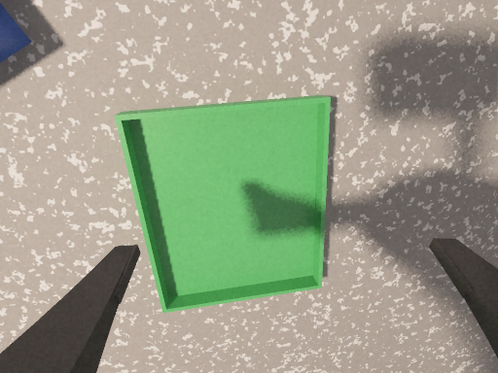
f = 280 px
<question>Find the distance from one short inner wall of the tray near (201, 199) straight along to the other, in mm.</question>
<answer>around 137 millimeters</answer>
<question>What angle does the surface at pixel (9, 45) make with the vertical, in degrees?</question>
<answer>around 0 degrees</answer>
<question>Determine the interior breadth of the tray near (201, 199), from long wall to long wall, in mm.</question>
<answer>around 116 millimeters</answer>
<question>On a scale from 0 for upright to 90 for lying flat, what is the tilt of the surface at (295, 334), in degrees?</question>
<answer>around 90 degrees</answer>
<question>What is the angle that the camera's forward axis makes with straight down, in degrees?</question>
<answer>around 24 degrees</answer>
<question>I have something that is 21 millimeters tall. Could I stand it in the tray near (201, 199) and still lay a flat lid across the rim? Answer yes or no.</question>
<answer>no</answer>
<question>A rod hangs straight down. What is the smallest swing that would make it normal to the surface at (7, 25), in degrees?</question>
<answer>around 90 degrees</answer>
